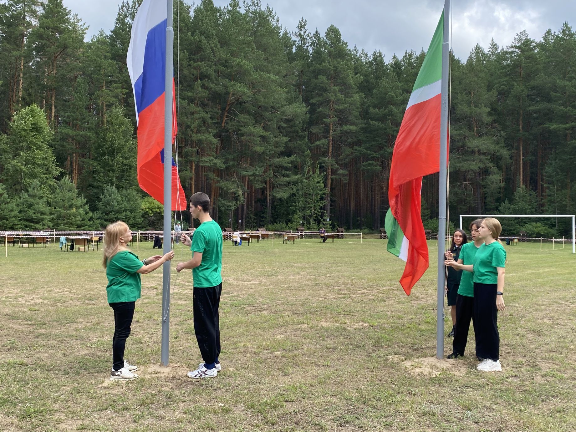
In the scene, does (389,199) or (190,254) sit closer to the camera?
(389,199)

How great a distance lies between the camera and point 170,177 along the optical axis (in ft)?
17.2

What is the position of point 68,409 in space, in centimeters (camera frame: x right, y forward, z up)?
(-196, 414, -173)

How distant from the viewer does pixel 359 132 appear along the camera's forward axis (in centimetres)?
5148

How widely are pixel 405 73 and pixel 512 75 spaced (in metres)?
12.1

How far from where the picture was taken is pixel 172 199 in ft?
18.6

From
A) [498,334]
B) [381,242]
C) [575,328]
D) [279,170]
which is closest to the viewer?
[498,334]

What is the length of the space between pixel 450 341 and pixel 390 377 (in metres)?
2.04

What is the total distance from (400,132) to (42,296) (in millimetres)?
8257

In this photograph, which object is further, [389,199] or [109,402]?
[389,199]

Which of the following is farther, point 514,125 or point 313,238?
point 514,125

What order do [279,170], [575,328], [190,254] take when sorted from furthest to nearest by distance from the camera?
[279,170], [190,254], [575,328]

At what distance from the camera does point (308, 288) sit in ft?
38.7

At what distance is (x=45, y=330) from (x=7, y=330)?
555mm

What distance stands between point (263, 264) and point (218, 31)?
32813mm

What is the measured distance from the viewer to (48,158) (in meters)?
36.3

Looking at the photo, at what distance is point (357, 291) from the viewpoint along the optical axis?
11485mm

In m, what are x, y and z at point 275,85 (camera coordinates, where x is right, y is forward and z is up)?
(-1.23, 44.67, 12.53)

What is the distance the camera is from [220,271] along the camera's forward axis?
16.1 ft

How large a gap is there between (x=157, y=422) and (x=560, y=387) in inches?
159

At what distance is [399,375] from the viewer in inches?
203

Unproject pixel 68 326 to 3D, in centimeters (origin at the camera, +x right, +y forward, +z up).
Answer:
(-351, 743, -176)

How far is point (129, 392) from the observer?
457cm
